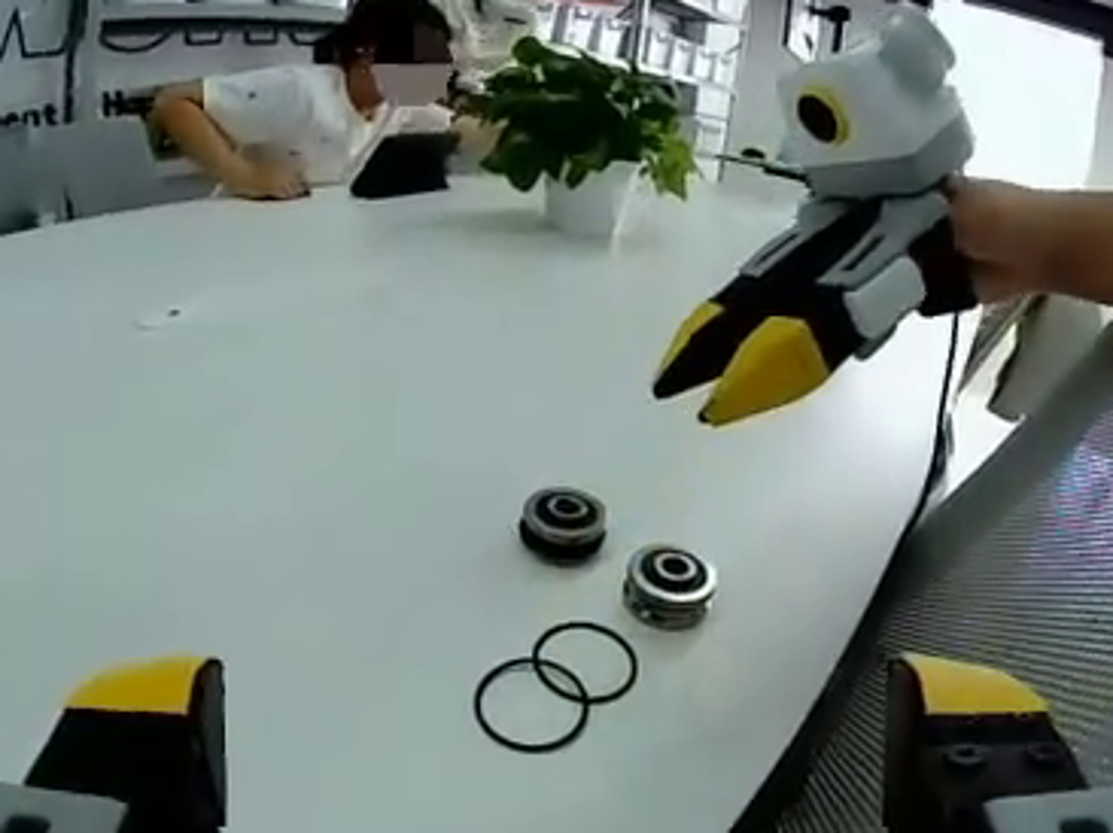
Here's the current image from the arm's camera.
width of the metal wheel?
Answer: 0.041 metres
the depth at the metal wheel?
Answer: 0.275 metres
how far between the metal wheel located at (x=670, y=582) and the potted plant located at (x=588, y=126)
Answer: 0.770 metres
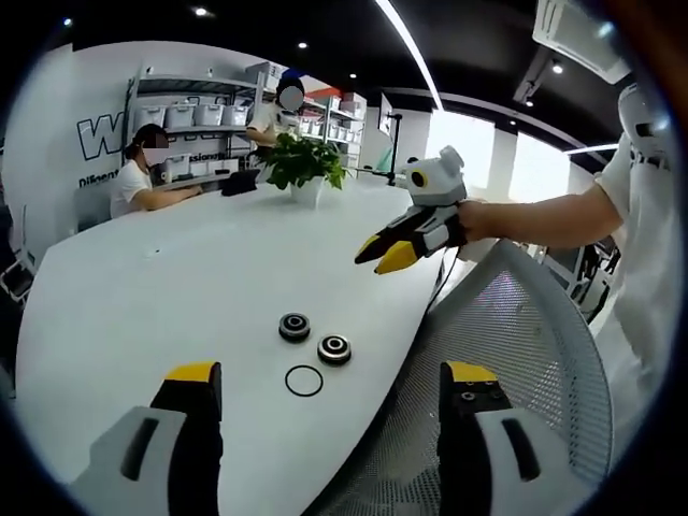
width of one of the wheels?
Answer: 0.042 metres
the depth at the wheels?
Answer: 0.287 metres
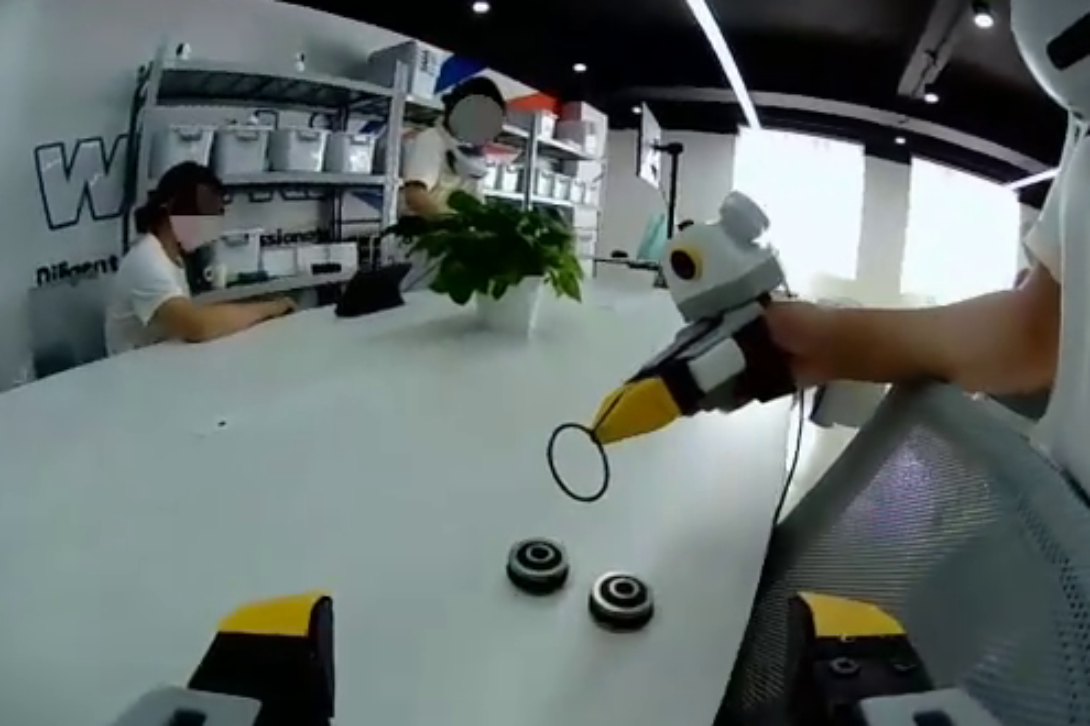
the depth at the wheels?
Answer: 0.299 metres
